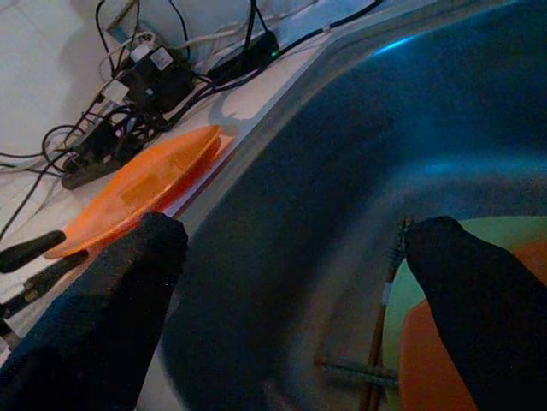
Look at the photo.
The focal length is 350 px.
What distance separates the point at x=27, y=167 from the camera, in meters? 0.739
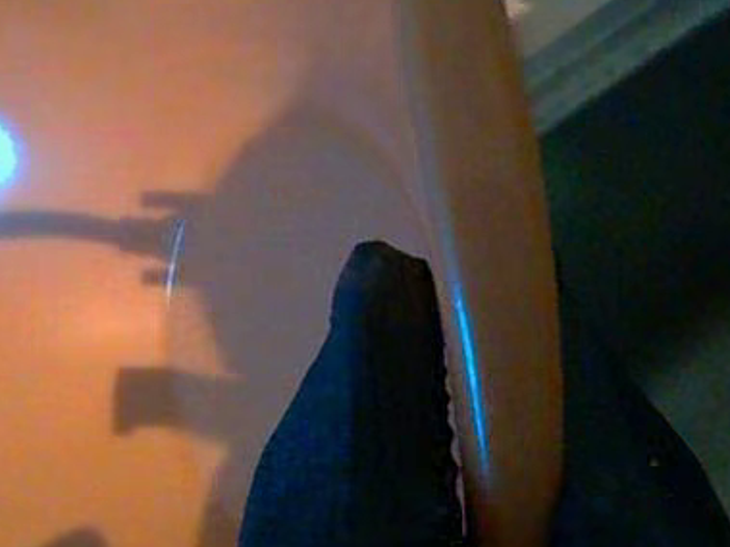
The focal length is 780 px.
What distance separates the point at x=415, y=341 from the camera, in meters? 0.072
